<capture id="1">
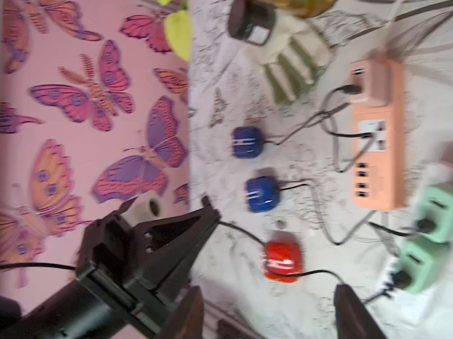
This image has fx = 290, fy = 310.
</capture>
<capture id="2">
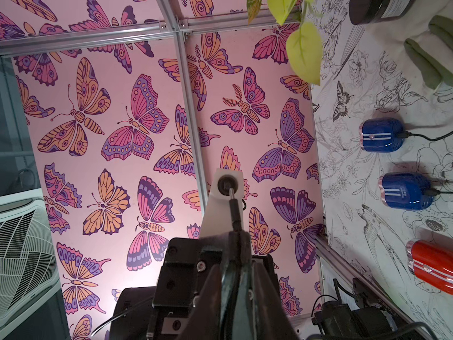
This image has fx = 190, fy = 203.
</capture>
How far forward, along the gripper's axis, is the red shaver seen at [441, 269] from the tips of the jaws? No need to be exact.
11 cm
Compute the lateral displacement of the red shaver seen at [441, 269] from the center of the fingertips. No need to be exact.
27 cm right
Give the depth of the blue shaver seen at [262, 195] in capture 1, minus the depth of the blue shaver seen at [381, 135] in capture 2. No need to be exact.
15 cm
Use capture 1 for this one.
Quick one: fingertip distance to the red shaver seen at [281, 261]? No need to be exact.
35 cm
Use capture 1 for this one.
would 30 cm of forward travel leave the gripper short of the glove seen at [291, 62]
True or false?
true
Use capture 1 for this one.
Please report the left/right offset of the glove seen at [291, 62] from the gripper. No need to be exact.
3 cm right
